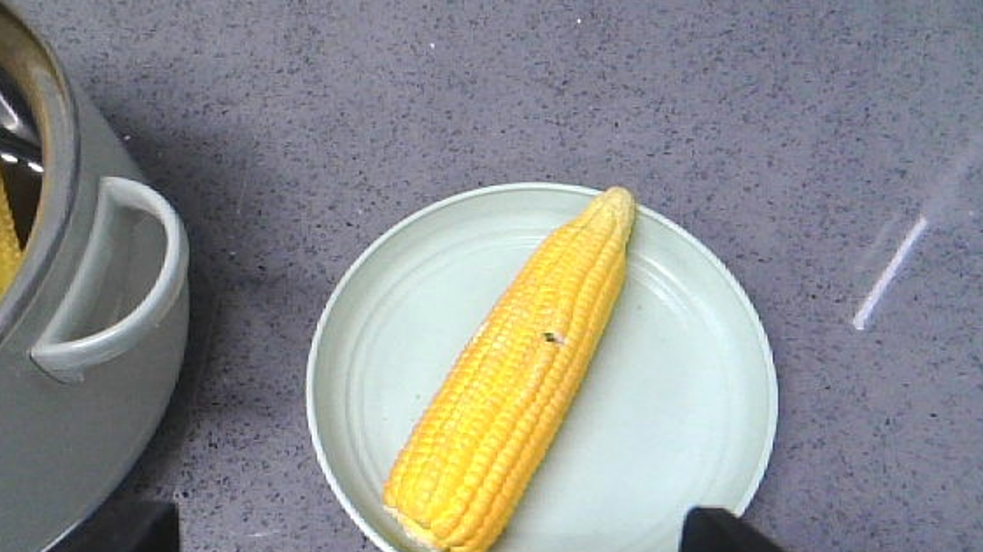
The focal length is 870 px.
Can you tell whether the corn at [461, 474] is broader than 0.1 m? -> no
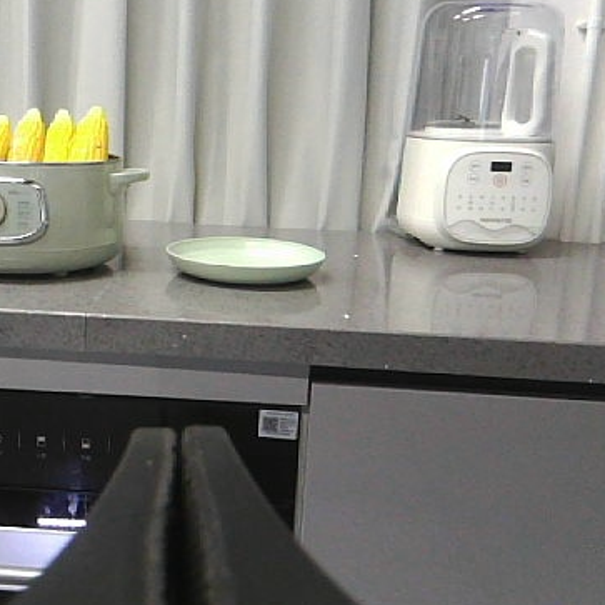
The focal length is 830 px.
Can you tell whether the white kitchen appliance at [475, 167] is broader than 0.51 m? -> no
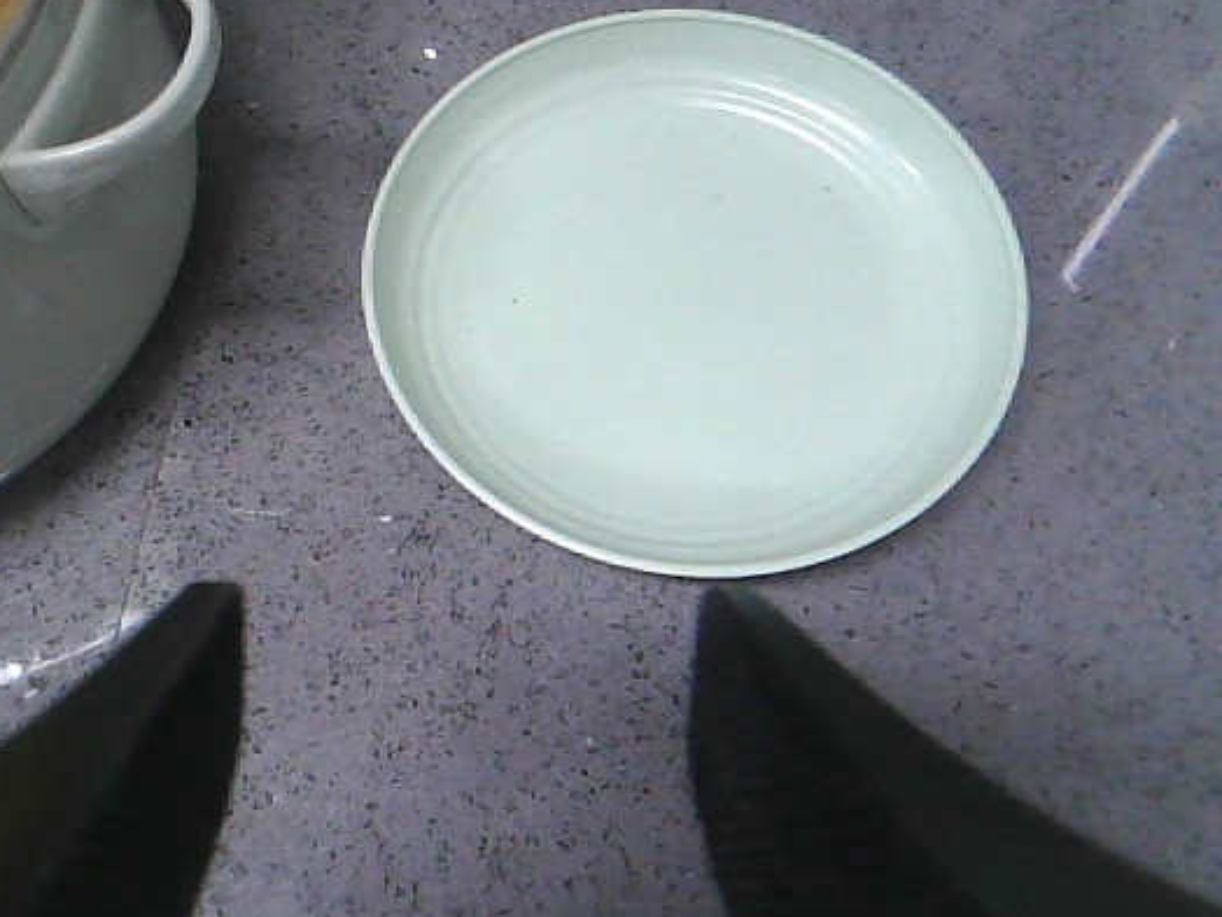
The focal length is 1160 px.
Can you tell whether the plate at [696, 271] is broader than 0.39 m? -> no
